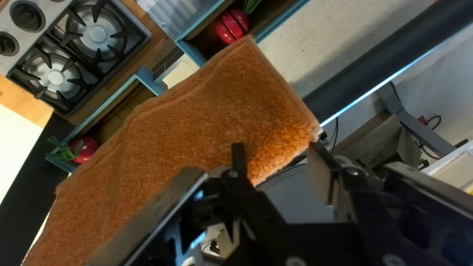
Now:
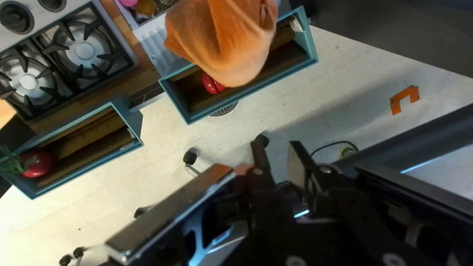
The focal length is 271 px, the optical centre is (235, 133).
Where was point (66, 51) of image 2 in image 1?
[81, 39]
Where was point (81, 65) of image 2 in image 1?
[98, 49]
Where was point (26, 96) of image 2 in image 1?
[57, 92]
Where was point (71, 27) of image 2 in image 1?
[79, 13]
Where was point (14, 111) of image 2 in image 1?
[52, 109]
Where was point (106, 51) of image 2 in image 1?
[118, 29]
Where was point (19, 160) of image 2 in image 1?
[69, 148]
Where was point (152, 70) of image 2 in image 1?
[165, 38]
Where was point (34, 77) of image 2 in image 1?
[60, 71]
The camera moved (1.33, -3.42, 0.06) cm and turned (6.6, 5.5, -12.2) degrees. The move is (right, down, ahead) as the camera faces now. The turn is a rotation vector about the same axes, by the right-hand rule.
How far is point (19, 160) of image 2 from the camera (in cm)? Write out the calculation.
In image 1: (69, 148)
Lens distortion: small
Without the rotation = (69, 148) rotated by (-6.6, -5.5, 12.2) degrees = (27, 140)
Shift in y = 140 - 160 = -20 px
Pixels from centre = 140 - 133 = 7 px
Depth = (focal length * move down - pixels from centre * move ahead) / shift = (271 * (-3.42) - 7 * 0.06) / (-20) = (-926.82 - 0.42) / (-20) = -927.24 / (-20) = 46.4 cm
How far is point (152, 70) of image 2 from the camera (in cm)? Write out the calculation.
In image 1: (165, 38)
Lens distortion: small
Without the rotation = (165, 38) rotated by (-6.6, -5.5, 12.2) degrees = (158, 55)
Shift in y = 55 - 70 = -15 px
Pixels from centre = 55 - 133 = -78 px
Depth = (focal length * move down - pixels from centre * move ahead) / shift = (271 * (-3.42) - (-78) * 0.06) / (-15) = (-926.82 - (-4.68)) / (-15) = -922.14 / (-15) = 61.5 cm
